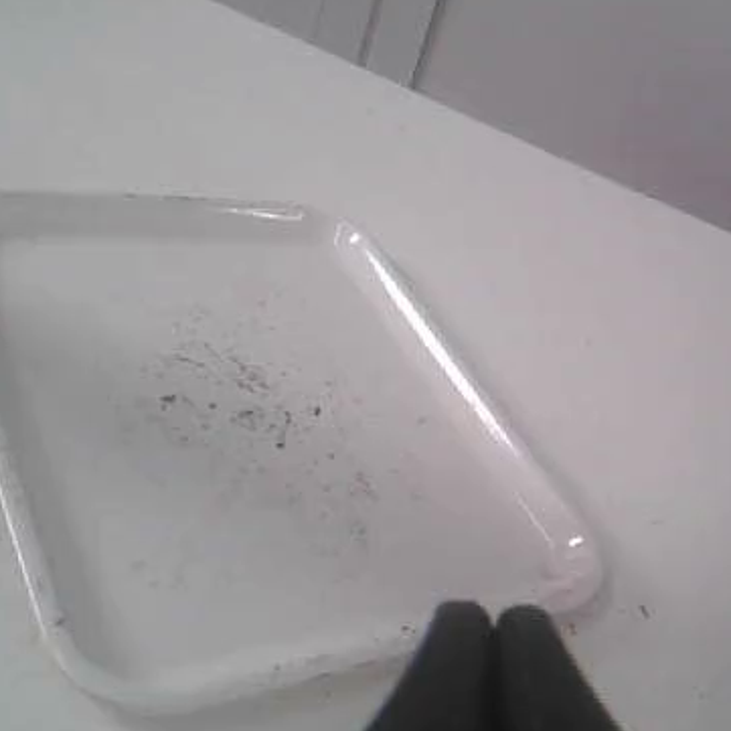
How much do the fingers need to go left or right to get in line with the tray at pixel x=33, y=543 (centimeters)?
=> left: 13.6
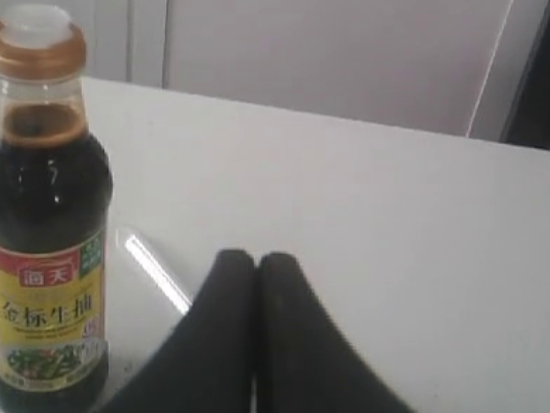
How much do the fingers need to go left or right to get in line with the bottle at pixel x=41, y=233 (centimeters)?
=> left: 9.8
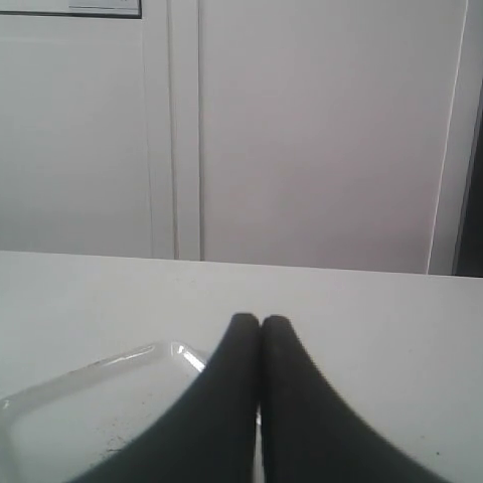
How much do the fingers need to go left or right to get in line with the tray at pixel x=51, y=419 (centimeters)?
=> left: 17.6
